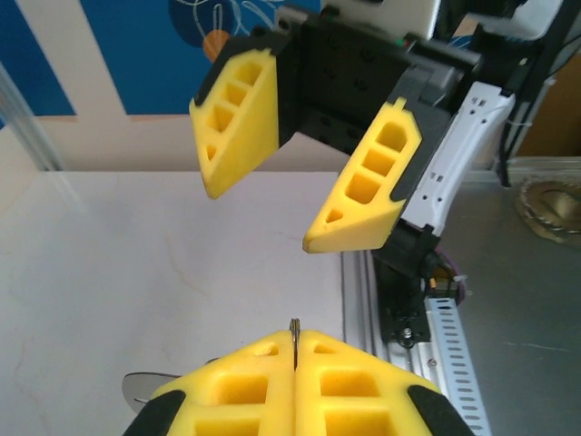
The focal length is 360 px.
At what distance from the camera does the point at <161, 41> appear? That's 63.8 centimetres.
How far is the point at <183, 128> to the point at <161, 41>? I get 18.0 centimetres.
Next, the distance between the point at <286, 320> and the point at <84, 213>. It's about 48.9 centimetres.
Under 30 centimetres from the camera, the point at <515, 240>? (Y/N) N
distance from camera to the point at <162, 304>? 57.6 centimetres or so.
Less than 130 centimetres from the camera: is that where the point at <84, 213> is? (Y/N) Y
Give me the depth of the point at <100, 247>. Somewhere near 66.7 centimetres.
Distance of the point at <100, 247> relative to the point at <162, 304>? I'd say 19.5 centimetres.
